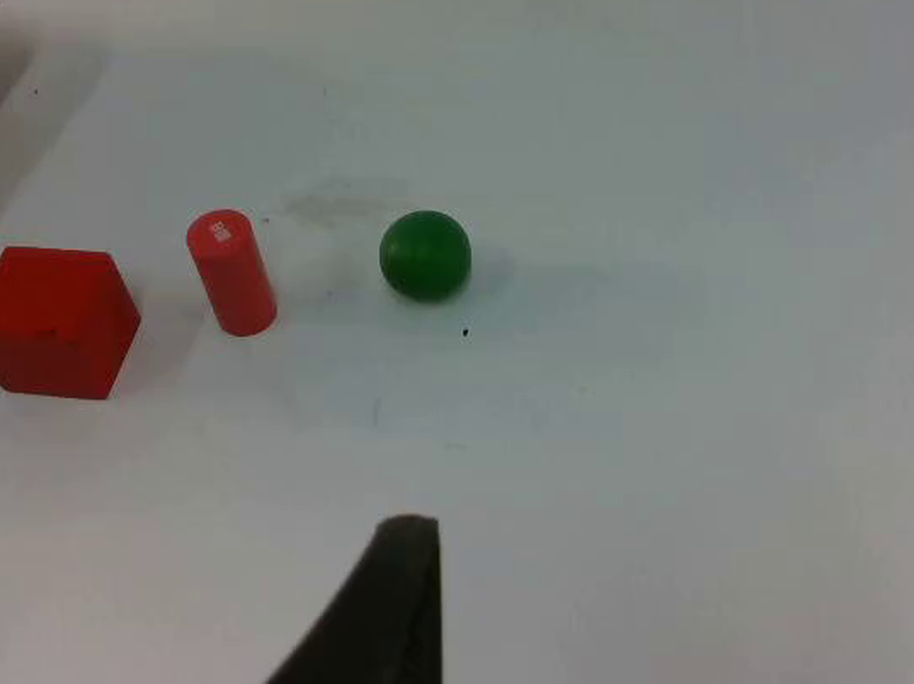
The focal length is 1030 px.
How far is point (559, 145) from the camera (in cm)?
57.3
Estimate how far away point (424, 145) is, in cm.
57.6
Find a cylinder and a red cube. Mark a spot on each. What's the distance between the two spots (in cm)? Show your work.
Cylinder: pixel (223, 249), depth: about 45.0 cm
Red cube: pixel (53, 317), depth: about 43.9 cm
Offset in the image plane: about 7.4 cm
Depth offset = 45.0 - 43.9 = 1.1 cm
Straight-line distance = sqrt(offset in the image plane^2 + depth offset^2) = sqrt(7.4^2 + 1.1^2) = 7.5 cm
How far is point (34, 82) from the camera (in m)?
0.622
